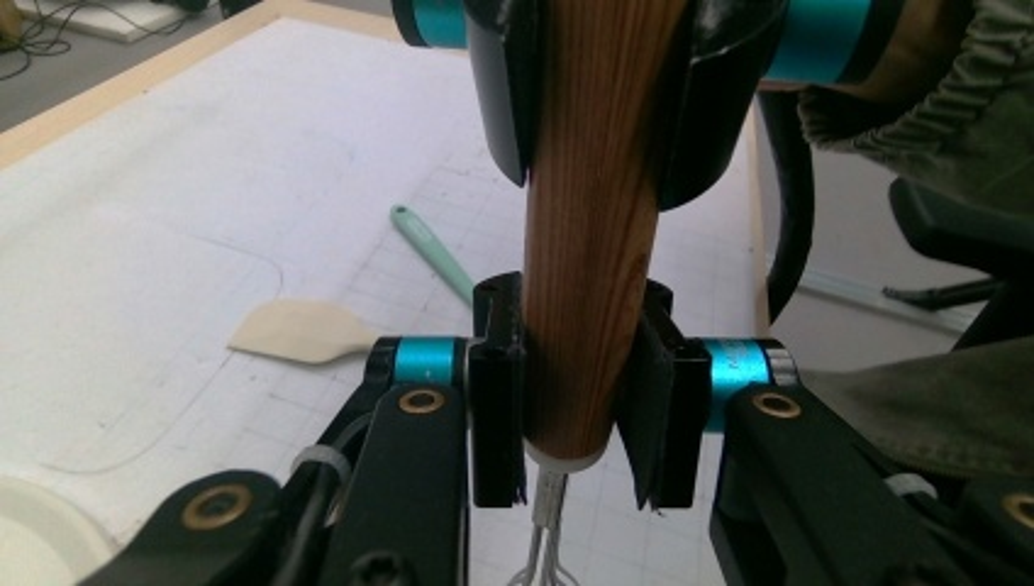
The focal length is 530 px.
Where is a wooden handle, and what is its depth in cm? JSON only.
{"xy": [591, 230], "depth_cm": 7.5}
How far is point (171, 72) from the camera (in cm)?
47.4
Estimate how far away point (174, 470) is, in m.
0.230
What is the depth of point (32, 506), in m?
0.205
